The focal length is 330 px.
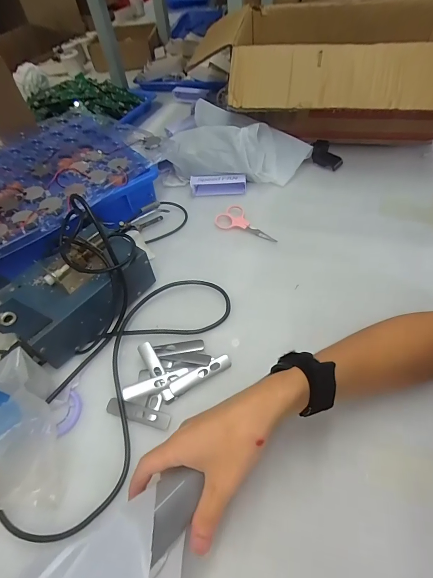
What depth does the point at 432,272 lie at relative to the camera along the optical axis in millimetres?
464

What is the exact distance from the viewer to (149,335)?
1.418 feet

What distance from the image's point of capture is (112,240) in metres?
0.450

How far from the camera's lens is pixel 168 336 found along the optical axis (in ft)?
1.416

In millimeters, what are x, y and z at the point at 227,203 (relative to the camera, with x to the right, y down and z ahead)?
(20, -152, 589)

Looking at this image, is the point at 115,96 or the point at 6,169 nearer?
the point at 6,169

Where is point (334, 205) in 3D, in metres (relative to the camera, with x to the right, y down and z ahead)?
(0.207, -0.147, 0.577)

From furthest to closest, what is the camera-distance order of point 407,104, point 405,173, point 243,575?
point 405,173 > point 407,104 > point 243,575

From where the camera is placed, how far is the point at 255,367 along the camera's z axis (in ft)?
1.346

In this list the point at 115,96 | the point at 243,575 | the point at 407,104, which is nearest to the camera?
the point at 243,575

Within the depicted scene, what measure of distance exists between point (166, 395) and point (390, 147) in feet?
2.081

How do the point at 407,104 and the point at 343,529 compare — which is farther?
the point at 407,104

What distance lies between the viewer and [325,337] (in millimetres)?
424

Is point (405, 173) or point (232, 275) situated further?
point (405, 173)

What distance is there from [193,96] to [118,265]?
61.4 centimetres

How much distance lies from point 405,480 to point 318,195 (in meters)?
0.448

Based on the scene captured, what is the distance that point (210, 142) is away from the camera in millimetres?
584

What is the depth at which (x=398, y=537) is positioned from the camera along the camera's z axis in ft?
0.983

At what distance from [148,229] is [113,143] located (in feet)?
0.593

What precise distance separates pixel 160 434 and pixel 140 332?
131 millimetres

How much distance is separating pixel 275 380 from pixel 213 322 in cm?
16.4

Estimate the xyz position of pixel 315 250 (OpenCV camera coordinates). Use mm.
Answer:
(153, -60, 511)

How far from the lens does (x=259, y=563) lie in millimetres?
294
